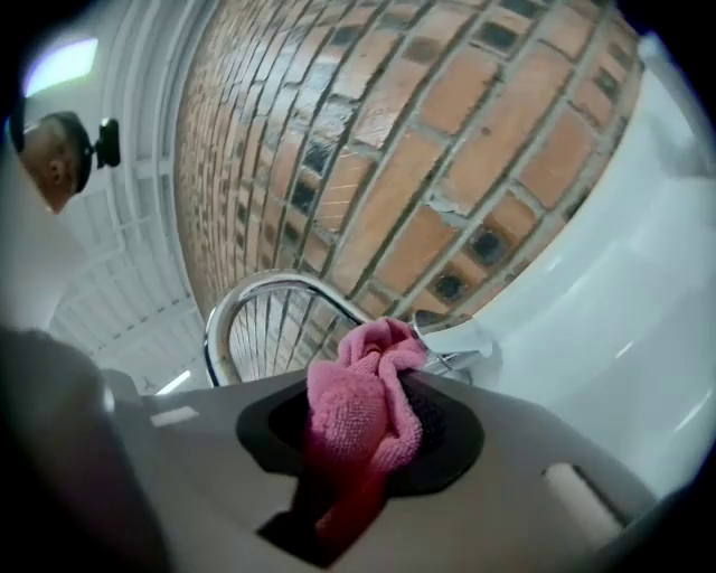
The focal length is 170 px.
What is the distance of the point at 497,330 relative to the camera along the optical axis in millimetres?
153

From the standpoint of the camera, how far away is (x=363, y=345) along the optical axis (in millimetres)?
94

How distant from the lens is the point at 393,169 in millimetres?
163

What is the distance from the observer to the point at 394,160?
159 millimetres

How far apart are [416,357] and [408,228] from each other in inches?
5.59

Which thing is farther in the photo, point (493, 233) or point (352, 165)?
point (352, 165)

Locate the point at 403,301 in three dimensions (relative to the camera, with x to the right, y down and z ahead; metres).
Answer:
(0.058, 0.024, 0.223)

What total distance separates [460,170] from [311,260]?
0.240 meters

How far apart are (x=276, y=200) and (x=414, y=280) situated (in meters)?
0.263

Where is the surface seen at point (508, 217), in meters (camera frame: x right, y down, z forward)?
(0.145, -0.065, 0.128)

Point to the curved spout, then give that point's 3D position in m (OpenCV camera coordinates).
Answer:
(269, 279), at (-0.089, -0.004, 0.153)

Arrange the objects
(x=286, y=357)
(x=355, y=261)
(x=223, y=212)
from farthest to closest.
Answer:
(x=286, y=357), (x=223, y=212), (x=355, y=261)

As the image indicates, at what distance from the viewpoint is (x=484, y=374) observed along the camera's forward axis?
0.139 meters

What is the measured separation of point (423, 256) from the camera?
18.7 centimetres

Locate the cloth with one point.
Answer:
[364,407]

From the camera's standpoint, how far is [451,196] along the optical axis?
0.148m

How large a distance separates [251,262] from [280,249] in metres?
0.147

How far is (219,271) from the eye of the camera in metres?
0.551

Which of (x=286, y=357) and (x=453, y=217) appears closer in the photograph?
(x=453, y=217)
